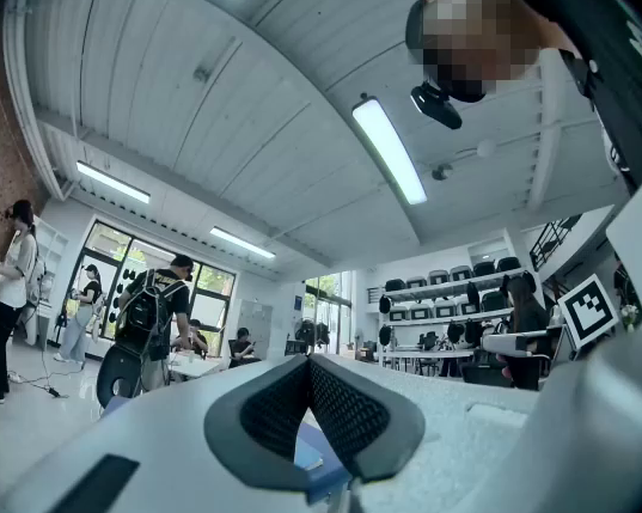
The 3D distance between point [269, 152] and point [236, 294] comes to 12 ft.
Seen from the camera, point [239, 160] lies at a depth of 6 ft.
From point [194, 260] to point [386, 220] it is 14 ft.
